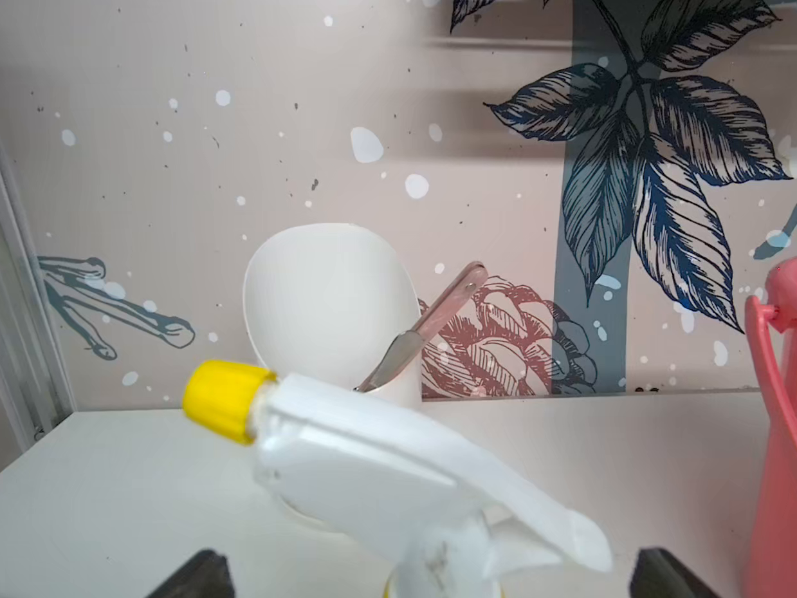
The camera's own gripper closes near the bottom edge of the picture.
(1) Say how far the tool tip is from the spray bottle at (x=361, y=462). I need it in centimeters.
Solution: ~3.0 centimeters
